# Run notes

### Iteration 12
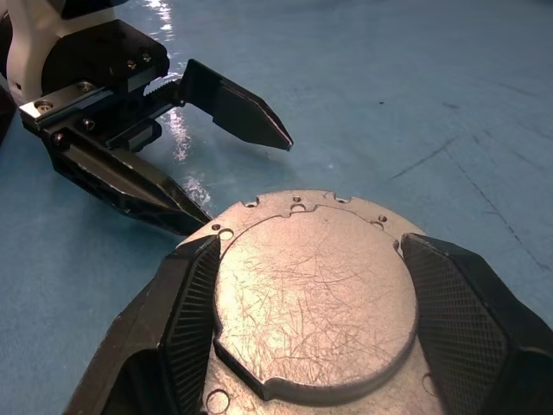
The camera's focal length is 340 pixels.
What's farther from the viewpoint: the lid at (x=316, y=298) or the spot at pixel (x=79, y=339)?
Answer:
spot at pixel (x=79, y=339)
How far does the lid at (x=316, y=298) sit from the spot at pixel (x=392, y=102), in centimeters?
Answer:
21
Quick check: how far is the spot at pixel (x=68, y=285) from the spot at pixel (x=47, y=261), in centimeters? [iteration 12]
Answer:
2
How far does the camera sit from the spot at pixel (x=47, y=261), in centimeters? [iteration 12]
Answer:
16

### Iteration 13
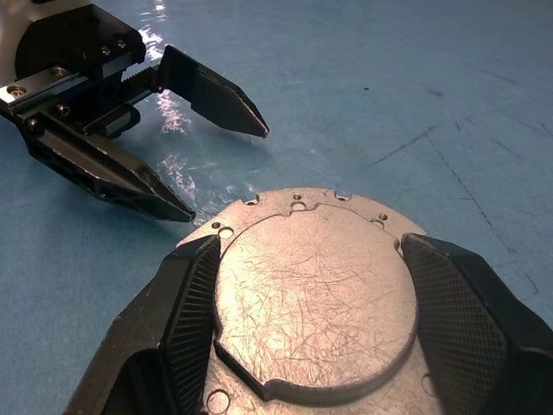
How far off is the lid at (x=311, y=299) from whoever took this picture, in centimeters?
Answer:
9
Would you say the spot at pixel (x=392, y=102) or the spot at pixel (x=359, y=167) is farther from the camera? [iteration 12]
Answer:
spot at pixel (x=392, y=102)

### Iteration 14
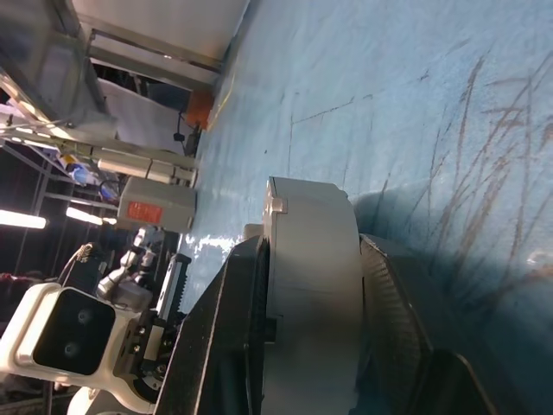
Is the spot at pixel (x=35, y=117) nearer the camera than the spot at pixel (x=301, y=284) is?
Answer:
no
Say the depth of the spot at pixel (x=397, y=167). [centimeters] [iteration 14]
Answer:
13
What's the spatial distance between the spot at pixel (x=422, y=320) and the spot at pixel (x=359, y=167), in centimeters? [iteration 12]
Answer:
13
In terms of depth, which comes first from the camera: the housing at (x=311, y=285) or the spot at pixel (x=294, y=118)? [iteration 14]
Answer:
housing at (x=311, y=285)
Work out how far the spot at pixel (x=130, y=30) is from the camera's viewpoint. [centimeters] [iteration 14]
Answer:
89
